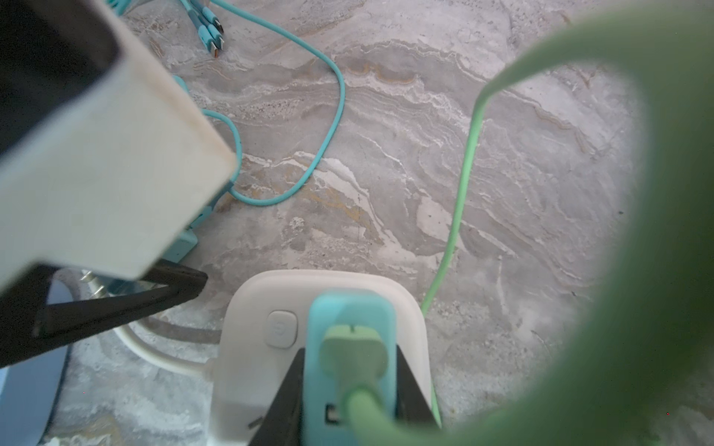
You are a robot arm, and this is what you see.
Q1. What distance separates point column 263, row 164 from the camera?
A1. The camera is 17.2 cm from point column 263, row 164.

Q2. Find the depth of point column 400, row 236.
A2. Roughly 15.4 cm.

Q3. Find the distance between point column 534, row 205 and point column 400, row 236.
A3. About 8.4 cm.

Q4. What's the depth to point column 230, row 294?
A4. 15.3 cm, roughly.

